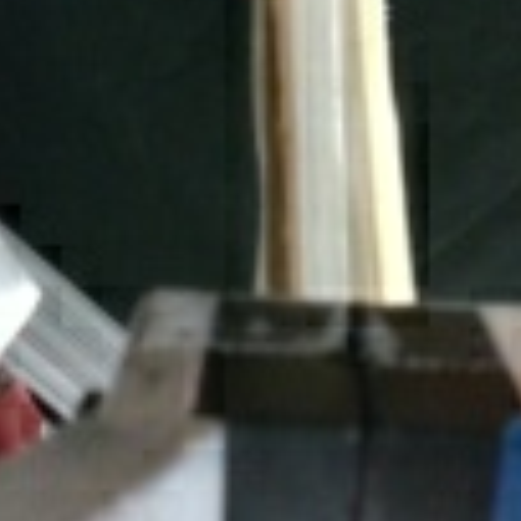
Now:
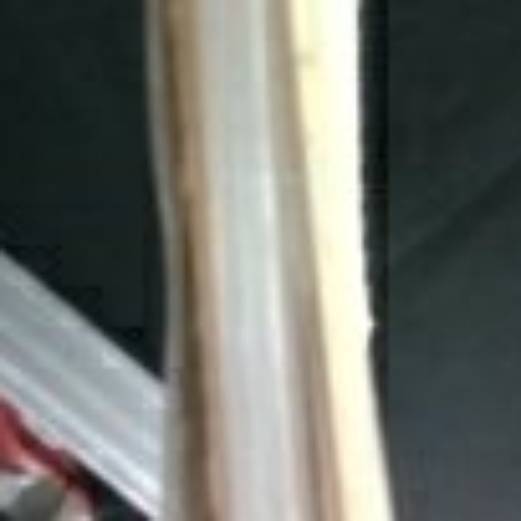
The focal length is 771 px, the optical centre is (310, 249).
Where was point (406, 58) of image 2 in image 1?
[424, 77]
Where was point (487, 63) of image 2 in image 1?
[503, 82]
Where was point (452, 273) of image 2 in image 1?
[467, 284]
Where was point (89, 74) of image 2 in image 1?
[121, 91]
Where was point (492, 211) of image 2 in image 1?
[507, 225]
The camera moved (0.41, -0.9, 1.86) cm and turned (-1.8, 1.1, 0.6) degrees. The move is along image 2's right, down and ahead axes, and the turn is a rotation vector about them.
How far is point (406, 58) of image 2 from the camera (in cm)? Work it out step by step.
In image 1: (424, 77)
Lens distortion: small
Without the rotation = (424, 77) rotated by (1.8, -1.1, -0.6) degrees = (408, 51)
Parallax in y = 51 - 58 = -7 px, too small to triangulate
Estimated depth ≈ 45.9 cm
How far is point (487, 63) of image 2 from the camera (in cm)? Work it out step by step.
In image 1: (503, 82)
Lens distortion: small
Without the rotation = (503, 82) rotated by (1.8, -1.1, -0.6) degrees = (487, 55)
Parallax in y = 55 - 63 = -8 px, too small to triangulate
Estimated depth ≈ 44.7 cm
